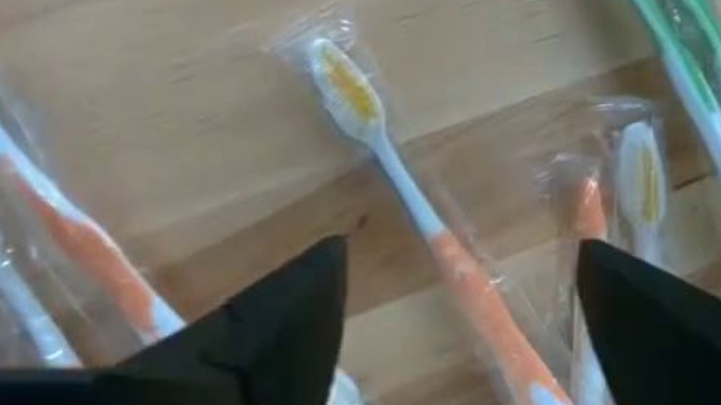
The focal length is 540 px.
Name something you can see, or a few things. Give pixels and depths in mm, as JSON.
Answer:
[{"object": "orange toothbrush", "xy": [482, 306], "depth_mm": 166}]

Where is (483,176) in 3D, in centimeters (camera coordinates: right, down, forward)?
(3.8, -0.8, 16.2)

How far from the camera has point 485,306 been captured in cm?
16.6

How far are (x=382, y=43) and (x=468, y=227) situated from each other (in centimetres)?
6.1

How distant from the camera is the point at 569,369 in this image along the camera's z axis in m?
0.170

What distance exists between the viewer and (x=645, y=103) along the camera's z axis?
16.2cm

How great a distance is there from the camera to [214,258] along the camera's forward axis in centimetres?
16.1

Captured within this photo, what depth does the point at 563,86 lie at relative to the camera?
0.527 ft

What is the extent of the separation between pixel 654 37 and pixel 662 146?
3.5 cm

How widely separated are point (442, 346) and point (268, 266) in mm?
58

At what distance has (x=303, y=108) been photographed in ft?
0.518

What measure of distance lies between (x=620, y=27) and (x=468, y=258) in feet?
0.288

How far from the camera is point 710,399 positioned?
0.200 ft

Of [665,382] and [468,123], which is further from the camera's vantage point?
[468,123]

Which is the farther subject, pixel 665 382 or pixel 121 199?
pixel 121 199

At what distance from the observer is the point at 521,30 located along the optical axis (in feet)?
0.519

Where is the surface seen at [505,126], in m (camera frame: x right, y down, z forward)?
(0.045, -0.023, 0.161)
